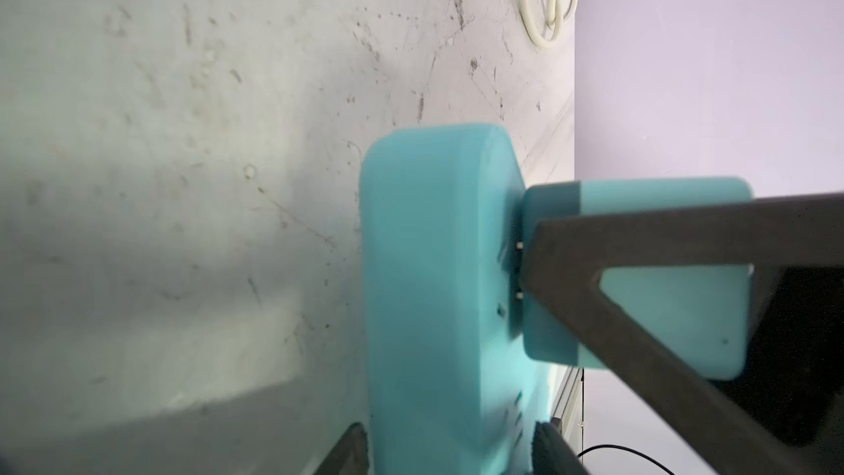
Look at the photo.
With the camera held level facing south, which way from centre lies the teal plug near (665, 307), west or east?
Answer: West.
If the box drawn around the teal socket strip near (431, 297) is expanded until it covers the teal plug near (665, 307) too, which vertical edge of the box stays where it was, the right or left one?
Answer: Left.
